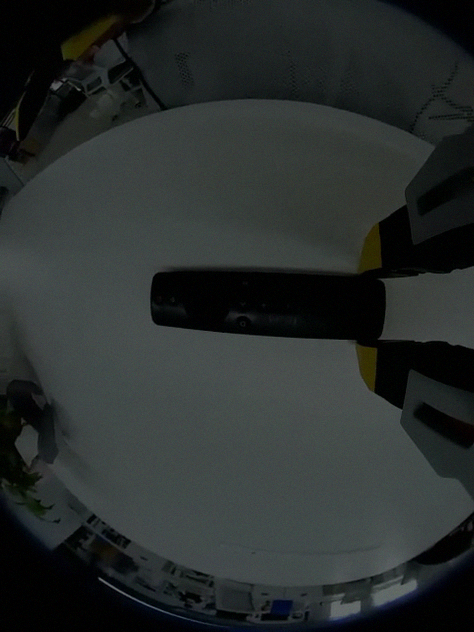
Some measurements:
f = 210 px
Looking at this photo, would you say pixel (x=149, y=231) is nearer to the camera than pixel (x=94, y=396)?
Yes.

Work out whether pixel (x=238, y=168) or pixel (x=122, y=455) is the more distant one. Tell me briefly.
Farther: pixel (x=122, y=455)

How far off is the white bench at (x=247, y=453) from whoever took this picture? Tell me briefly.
Somewhere near 5.5 inches.

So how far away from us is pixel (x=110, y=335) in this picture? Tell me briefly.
Somewhere near 6.1 inches.

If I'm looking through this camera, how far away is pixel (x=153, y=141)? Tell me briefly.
Approximately 5.5 inches.

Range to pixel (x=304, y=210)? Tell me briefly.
Estimated at 4.8 inches.

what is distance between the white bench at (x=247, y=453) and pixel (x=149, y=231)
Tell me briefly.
Roughly 7.7 inches.

